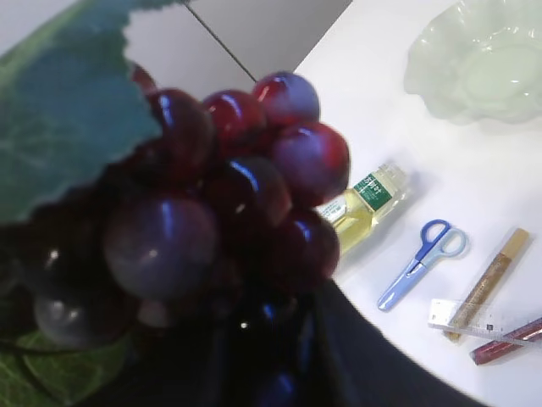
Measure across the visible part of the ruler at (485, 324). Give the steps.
Physical span: about 3.0 cm
Opposite edges: (484, 337), (487, 306)
Span in the image = sqrt((487 - 484)^2 + (337 - 306)^2) = 31 px
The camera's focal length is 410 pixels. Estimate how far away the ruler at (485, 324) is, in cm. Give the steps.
Distance from the camera = focal length * physical span / span in the image = 410 * 3.0 / 31 = 39.7 cm
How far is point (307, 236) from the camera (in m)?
0.101
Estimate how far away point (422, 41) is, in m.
0.587
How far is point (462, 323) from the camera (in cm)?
40.2
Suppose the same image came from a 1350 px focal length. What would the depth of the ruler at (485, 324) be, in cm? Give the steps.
Distance from the camera = focal length * physical span / span in the image = 1350 * 3.0 / 31 = 130.6 cm
